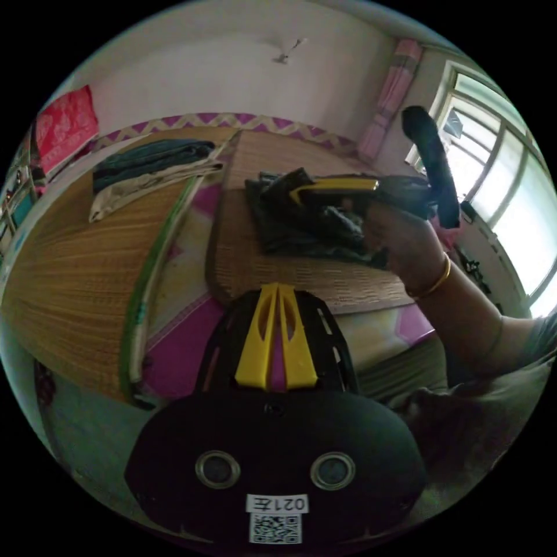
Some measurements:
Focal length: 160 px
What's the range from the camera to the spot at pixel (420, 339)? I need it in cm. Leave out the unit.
28.0
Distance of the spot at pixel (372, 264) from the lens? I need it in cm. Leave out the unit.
36.1
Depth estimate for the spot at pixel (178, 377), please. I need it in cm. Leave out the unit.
16.4
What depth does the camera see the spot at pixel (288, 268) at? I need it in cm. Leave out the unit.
29.3
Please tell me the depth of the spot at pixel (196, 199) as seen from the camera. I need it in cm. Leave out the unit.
37.4
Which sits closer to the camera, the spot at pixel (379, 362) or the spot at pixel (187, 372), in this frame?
spot at pixel (187, 372)
